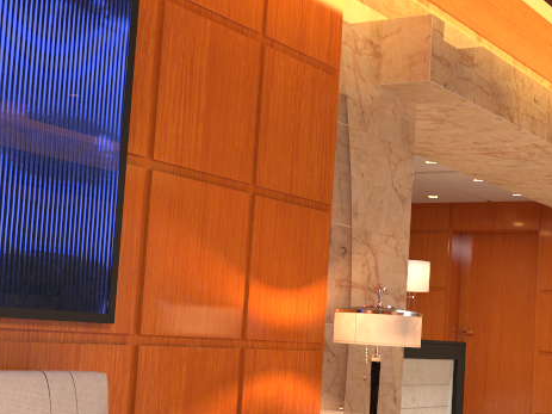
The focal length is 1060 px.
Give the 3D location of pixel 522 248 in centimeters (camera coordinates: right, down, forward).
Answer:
(337, 57, 1424)

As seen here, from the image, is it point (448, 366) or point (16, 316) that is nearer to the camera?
point (16, 316)

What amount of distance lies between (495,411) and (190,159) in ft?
33.2

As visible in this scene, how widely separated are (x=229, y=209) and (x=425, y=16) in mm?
2090

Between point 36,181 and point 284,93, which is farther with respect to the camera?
point 284,93

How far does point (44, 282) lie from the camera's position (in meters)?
4.27

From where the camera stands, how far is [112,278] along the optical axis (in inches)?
180

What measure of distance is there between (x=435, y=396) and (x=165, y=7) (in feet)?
22.7

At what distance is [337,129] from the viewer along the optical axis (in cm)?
630

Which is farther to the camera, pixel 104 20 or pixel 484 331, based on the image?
pixel 484 331

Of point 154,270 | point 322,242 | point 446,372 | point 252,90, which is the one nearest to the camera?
point 154,270

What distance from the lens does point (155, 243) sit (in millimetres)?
4888

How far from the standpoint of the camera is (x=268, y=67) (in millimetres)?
5647

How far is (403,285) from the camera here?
695 cm

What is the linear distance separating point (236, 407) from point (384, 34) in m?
2.67

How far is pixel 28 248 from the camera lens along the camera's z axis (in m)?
4.20

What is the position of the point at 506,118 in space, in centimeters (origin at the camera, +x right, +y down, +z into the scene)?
(165, -63, 751)

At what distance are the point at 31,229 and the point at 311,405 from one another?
7.59 ft

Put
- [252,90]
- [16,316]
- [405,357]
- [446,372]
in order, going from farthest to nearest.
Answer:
[446,372] → [405,357] → [252,90] → [16,316]

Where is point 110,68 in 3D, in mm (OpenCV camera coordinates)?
(-706, -591, 4593)

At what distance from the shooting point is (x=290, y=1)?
5.82m

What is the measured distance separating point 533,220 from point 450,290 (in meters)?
1.53

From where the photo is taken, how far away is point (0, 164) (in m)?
4.10
